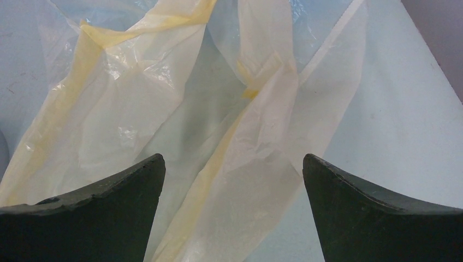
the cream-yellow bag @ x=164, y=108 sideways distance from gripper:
Left 6.5 cm.
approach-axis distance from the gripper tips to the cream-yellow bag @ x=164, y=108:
7.9 cm.
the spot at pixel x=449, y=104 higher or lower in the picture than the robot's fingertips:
Higher.
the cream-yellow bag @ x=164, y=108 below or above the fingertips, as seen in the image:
Above.
